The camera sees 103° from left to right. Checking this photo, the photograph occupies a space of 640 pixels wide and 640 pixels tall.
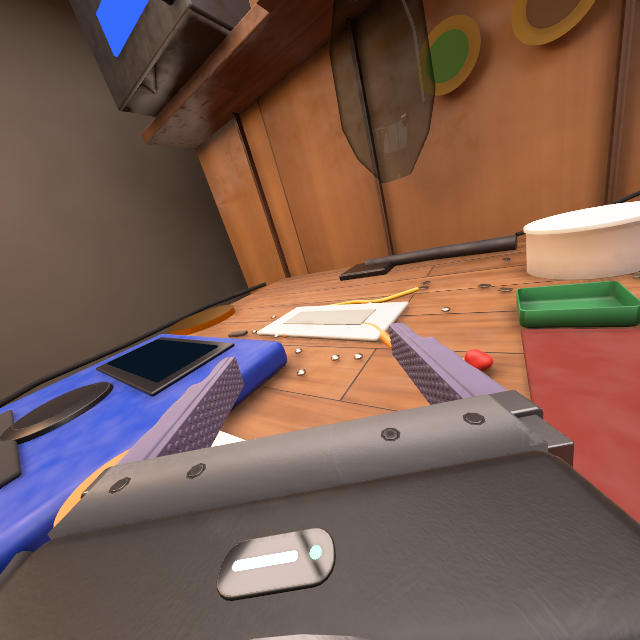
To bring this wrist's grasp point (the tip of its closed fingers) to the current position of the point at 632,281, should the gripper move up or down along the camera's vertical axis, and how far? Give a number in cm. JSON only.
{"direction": "up", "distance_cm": 8.9}

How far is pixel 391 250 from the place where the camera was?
1190 mm

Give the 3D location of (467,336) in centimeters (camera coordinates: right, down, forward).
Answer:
(23.5, 2.6, 40.6)

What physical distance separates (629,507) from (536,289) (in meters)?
0.362

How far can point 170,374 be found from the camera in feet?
1.412

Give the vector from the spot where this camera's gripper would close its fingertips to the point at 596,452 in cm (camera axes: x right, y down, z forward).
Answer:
(21.7, 7.6, 1.2)

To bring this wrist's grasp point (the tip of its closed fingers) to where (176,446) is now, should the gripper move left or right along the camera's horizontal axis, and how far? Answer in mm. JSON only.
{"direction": "left", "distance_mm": 54}

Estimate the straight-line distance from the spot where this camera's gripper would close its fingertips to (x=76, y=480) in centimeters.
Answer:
29.1

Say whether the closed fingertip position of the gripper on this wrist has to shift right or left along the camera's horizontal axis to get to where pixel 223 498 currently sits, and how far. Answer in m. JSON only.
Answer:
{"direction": "left", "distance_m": 0.017}

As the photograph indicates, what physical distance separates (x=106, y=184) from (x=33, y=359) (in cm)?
102.8

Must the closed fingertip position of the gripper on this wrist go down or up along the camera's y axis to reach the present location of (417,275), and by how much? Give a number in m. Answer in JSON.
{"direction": "up", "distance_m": 0.167}

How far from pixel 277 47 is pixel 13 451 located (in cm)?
136.8

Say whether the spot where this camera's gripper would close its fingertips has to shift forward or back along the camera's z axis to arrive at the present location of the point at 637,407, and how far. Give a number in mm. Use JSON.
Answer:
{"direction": "forward", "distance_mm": 36}

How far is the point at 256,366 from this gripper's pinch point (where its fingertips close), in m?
0.260

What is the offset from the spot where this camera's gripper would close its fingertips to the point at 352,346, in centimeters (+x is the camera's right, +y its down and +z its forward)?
(6.6, 2.4, 29.9)

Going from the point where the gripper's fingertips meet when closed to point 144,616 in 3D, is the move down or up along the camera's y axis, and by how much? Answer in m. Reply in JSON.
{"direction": "down", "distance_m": 0.018}

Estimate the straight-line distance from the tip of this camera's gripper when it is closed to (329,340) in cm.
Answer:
35.4

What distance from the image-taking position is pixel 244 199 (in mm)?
1548

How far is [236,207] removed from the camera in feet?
5.277

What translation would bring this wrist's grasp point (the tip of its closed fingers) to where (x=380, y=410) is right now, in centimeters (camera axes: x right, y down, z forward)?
(7.7, 8.4, 12.5)
